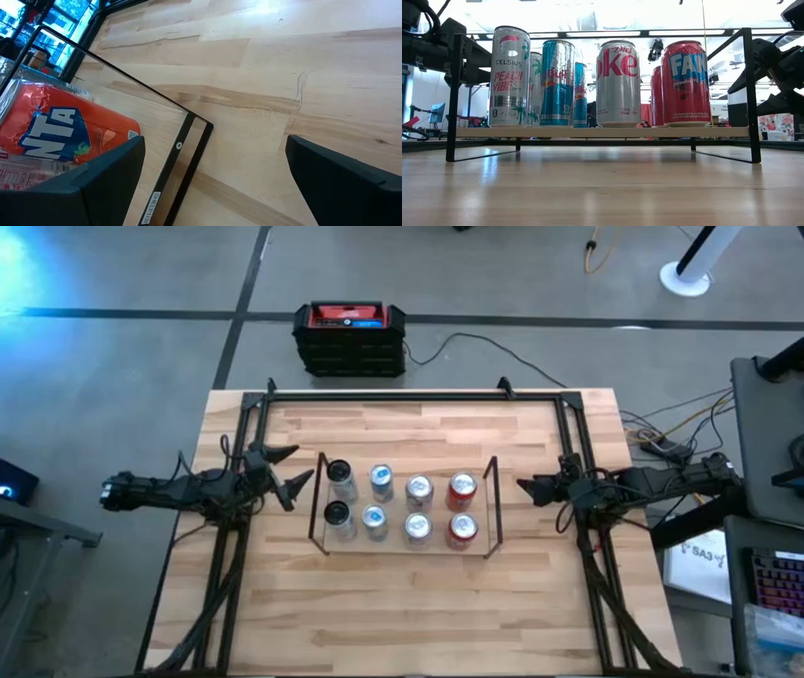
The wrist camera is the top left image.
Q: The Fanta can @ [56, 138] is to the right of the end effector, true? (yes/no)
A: No
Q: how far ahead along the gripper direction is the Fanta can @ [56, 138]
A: Around 6 cm
